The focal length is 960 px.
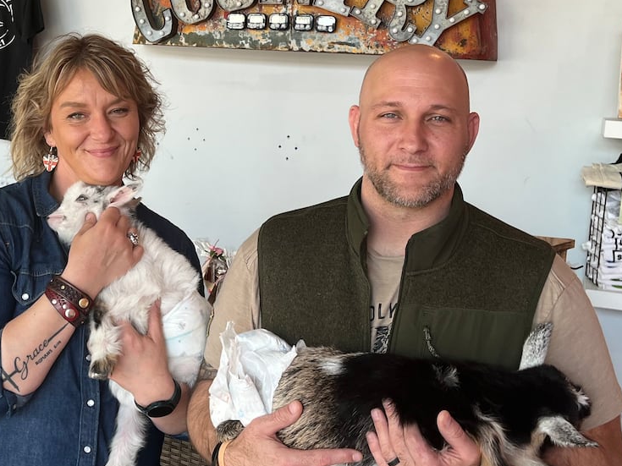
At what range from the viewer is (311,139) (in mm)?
3604

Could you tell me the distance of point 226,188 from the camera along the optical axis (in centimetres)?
371

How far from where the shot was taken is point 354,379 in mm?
1400

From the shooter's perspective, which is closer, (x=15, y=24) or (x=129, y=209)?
(x=129, y=209)

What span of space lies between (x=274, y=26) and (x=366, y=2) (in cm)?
32

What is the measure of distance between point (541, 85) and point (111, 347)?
7.50 ft

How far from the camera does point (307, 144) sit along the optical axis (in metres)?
3.61

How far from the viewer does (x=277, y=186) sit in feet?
12.0

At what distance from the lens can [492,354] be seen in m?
1.49

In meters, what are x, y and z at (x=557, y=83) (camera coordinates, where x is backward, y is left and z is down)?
(-3.42, -0.83, -0.51)

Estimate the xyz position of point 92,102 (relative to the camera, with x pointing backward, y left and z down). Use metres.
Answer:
(-1.64, 0.38, -0.23)

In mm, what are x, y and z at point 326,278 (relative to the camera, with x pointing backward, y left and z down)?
(-1536, -21, 70)

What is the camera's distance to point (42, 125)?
67.8 inches

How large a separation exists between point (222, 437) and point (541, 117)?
2.26 m

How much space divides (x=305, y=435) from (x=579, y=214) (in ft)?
7.55

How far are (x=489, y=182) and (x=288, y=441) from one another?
2.25m

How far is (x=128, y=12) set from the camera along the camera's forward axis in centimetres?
374

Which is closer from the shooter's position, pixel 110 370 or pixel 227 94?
pixel 110 370

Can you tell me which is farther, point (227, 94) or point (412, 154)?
point (227, 94)

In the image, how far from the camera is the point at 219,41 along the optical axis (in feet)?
11.3

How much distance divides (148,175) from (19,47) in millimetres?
732
